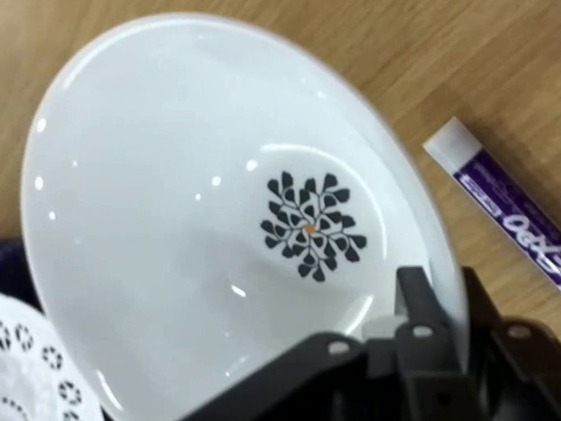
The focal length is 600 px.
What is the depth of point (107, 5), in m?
0.29
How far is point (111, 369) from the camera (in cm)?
20.2
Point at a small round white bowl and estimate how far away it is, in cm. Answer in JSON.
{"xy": [228, 212], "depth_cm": 21.2}
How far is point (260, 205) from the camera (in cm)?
21.1
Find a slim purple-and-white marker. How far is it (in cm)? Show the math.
Location: (453, 146)
Endpoints: (521, 250), (551, 221)
Size in pixels = sqrt((551 - 521)^2 + (250 - 221)^2) = 42 px
Real size: about 1.6 cm
Distance from the camera = focal length * real size / size in pixels = 600 * 1.6 / 42 = 22.9 cm
